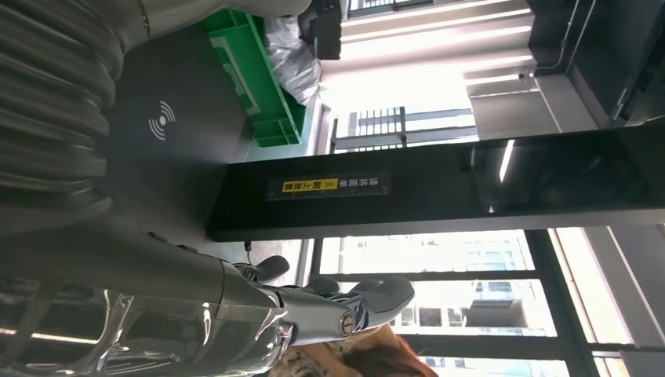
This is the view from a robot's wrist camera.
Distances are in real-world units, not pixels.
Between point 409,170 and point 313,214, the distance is 16.5 cm.
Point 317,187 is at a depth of 55.1 cm.
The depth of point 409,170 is 52.9 cm.
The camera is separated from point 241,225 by 54.1 cm.
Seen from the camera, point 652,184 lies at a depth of 42.8 cm.
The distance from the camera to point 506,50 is 434.5 cm.
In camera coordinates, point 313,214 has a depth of 52.3 cm.
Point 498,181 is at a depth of 48.0 cm.
